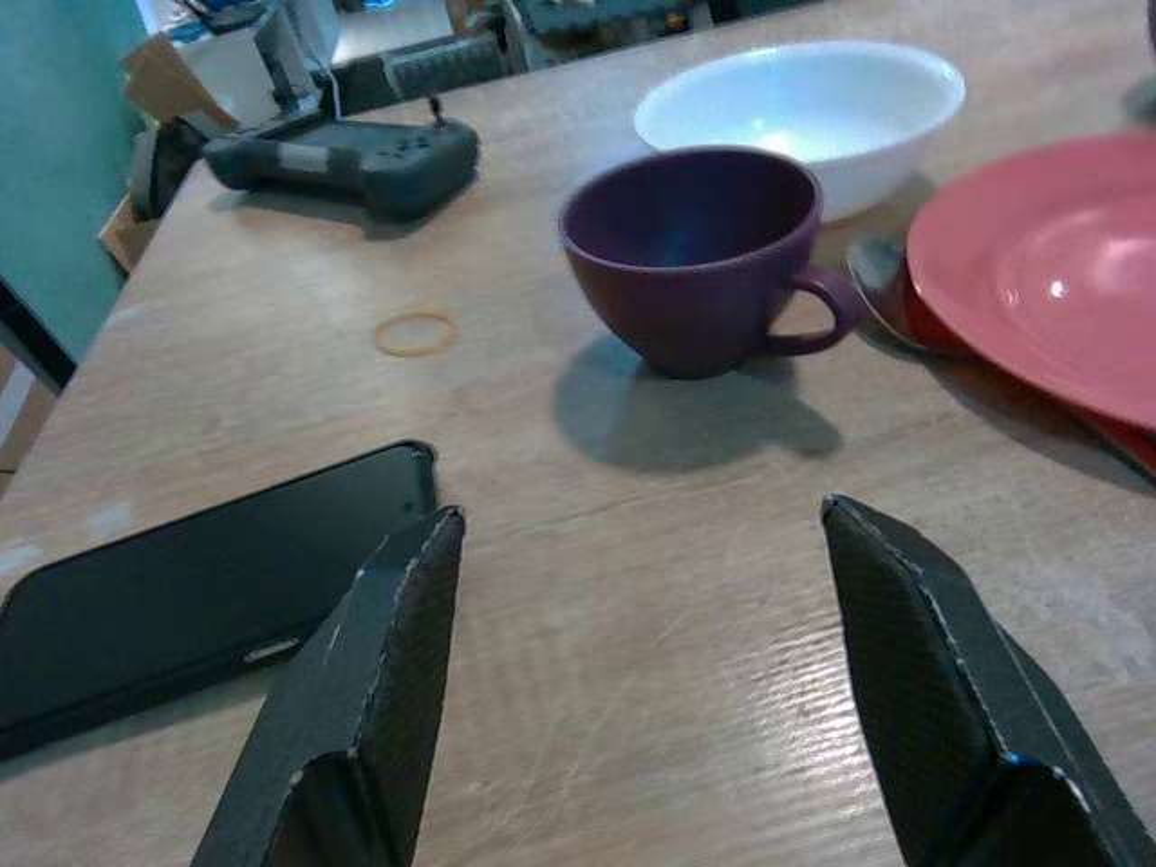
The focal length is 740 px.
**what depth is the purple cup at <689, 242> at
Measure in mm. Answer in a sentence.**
The z-distance from the camera to the purple cup at <689, 242> is 323 mm.

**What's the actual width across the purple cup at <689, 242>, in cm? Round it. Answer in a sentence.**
The width of the purple cup at <689, 242> is 9 cm.

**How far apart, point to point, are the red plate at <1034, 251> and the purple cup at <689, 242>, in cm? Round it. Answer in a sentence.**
The red plate at <1034, 251> and the purple cup at <689, 242> sit about 14 cm from each other.

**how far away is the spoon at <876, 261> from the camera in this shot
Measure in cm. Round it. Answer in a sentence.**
The spoon at <876, 261> sits 32 cm from the camera.

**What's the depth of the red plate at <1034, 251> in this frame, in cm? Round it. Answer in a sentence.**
The red plate at <1034, 251> sits 31 cm from the camera.

